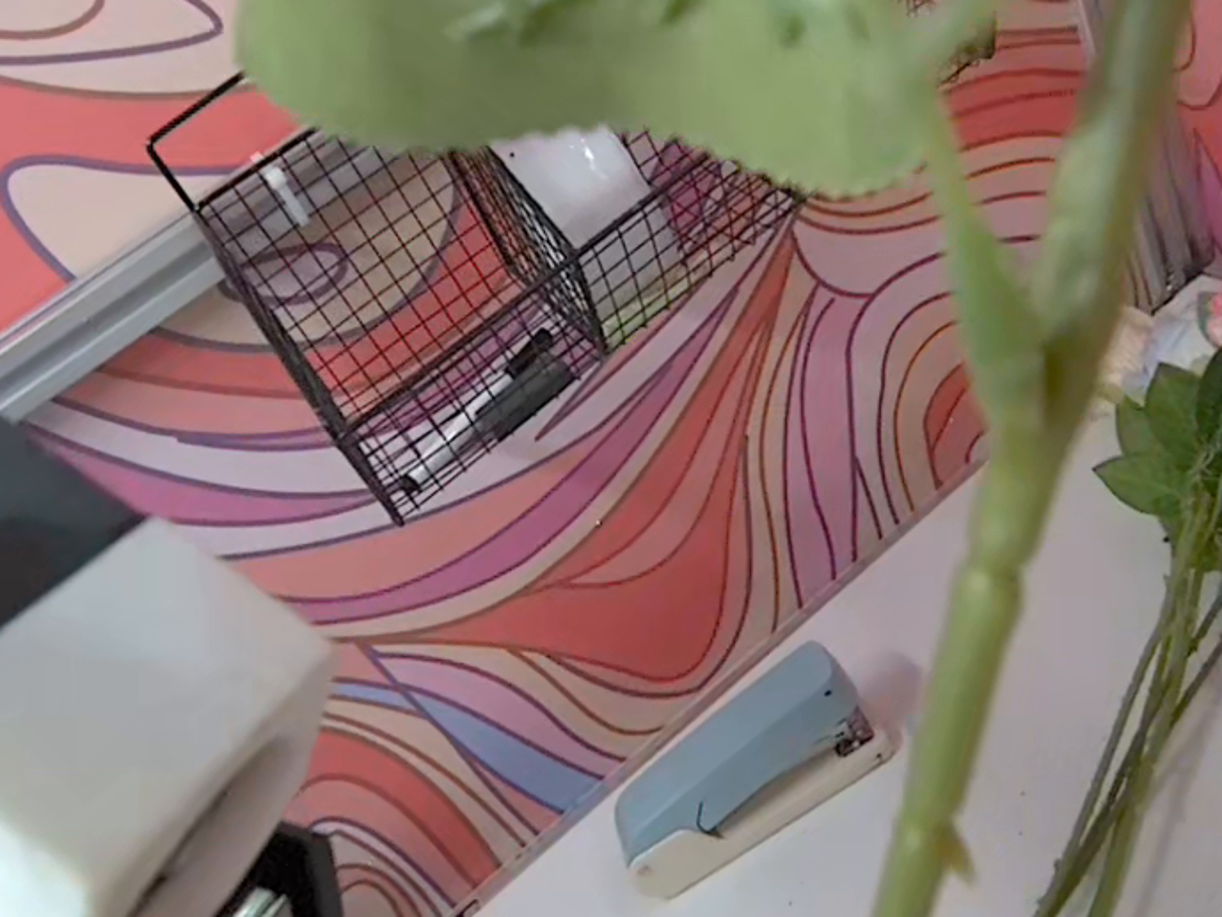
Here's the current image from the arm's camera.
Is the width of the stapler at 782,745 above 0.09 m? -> No.
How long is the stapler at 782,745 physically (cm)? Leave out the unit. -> 14.3
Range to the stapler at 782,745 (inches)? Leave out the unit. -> 24.3
